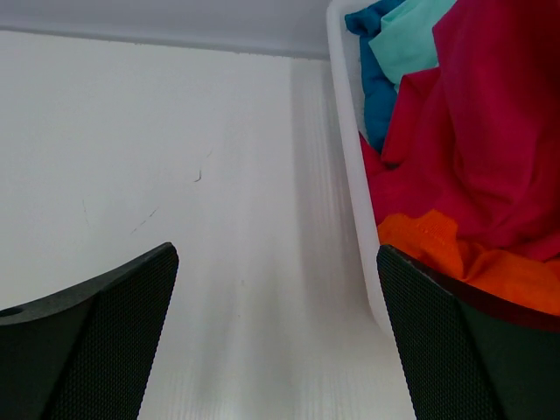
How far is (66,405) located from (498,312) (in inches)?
3.91

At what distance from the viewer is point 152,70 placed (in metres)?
0.413

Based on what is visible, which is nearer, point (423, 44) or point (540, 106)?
point (540, 106)

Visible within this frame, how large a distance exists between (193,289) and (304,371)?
11.2cm

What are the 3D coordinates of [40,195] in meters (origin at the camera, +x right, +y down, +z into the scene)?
(-0.227, -0.013, 0.320)

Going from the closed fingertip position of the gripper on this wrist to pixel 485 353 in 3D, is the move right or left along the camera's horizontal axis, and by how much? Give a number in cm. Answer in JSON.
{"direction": "right", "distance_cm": 4.6}

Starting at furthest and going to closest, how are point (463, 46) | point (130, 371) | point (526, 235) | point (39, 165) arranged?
point (39, 165)
point (526, 235)
point (463, 46)
point (130, 371)

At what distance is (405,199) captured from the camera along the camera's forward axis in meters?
0.281

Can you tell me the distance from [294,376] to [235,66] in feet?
1.172

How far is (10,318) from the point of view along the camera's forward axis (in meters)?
0.071

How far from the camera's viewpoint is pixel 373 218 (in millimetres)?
220

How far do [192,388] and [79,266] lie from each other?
0.463 ft

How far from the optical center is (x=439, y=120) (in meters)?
0.260

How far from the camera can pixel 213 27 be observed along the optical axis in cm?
44.7

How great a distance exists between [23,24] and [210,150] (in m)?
0.322

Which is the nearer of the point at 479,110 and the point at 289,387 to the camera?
the point at 479,110

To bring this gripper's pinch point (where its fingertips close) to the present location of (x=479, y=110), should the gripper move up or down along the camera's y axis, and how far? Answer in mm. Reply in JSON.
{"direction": "up", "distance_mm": 79}

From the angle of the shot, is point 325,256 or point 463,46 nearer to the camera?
point 463,46

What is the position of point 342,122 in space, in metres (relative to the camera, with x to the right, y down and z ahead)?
(0.046, -0.065, 0.257)

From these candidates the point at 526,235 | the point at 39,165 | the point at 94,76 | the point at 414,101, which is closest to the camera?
the point at 526,235

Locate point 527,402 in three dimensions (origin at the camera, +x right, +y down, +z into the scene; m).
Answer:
(0.045, 0.036, 0.063)

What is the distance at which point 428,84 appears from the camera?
0.283 metres

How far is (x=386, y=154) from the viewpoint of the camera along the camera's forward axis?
30.9 cm

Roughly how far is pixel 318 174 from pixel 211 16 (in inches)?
10.18

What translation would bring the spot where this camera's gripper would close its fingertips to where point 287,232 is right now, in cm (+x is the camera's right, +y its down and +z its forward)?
(0.9, 0.3, 17.4)

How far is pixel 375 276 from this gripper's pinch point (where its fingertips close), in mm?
81

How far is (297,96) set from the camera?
412 mm
